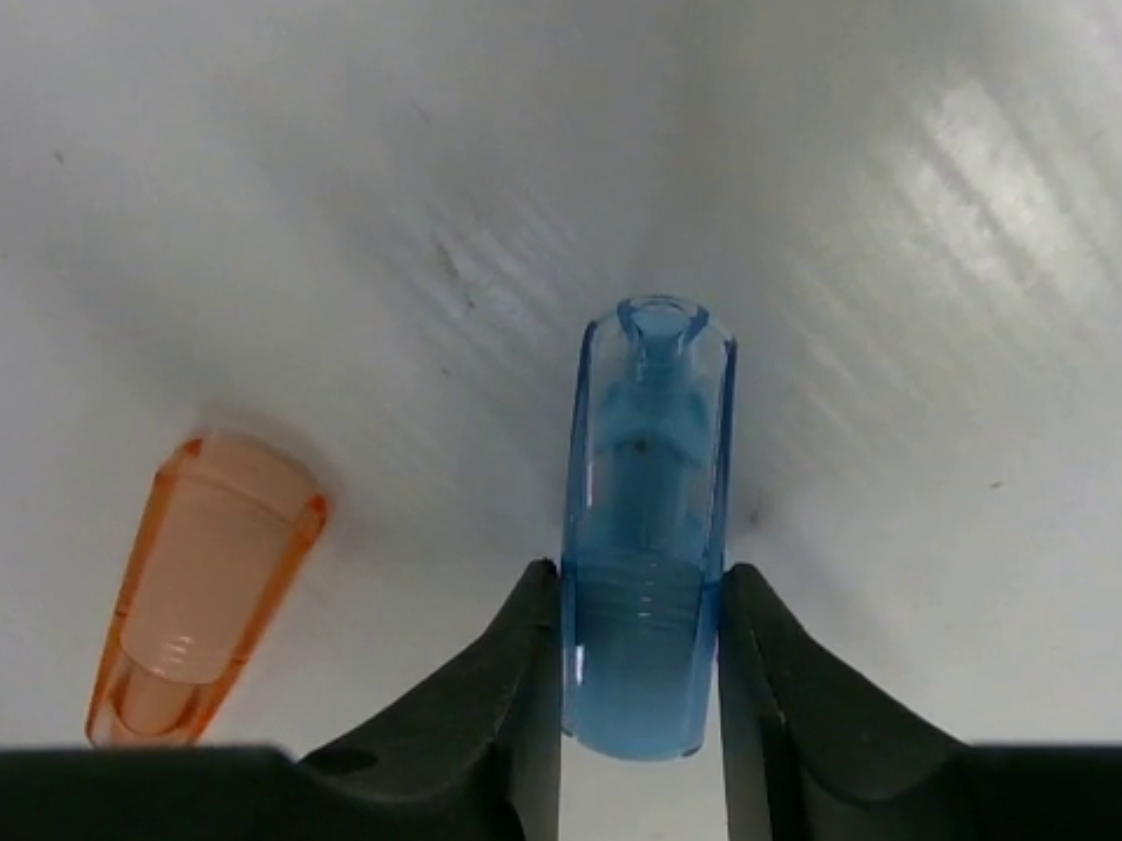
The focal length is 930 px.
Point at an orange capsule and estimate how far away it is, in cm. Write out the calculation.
Position in the image: (235, 510)
Endpoints: (129, 564), (257, 638)
Apparent span = √((257 - 129)² + (638 - 564)²) = 148 px
Actual span ≈ 2.5 cm
Distance = focal length · actual span / apparent span = 930 · 2.5 / 148 = 15.7 cm
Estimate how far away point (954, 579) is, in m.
0.157
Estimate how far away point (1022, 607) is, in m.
0.159
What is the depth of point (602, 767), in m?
0.188
